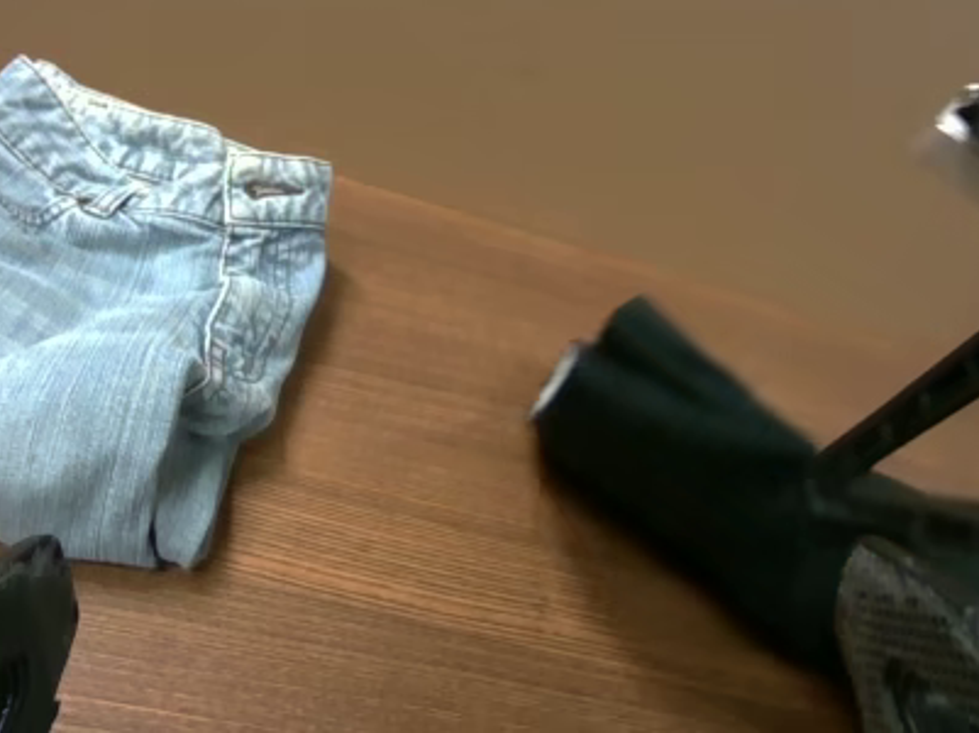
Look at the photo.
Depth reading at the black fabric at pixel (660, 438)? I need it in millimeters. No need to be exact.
About 313 mm
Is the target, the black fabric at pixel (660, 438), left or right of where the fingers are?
Right
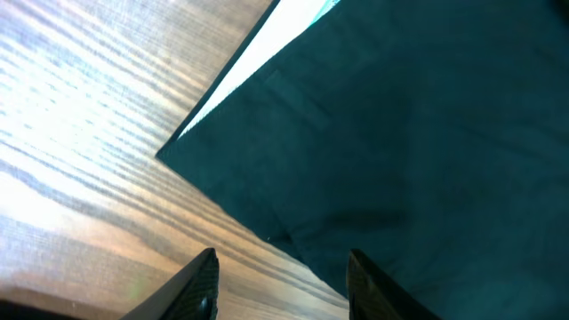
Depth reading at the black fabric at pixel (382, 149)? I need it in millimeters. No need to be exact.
About 188 mm
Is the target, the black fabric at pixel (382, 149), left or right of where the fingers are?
Right
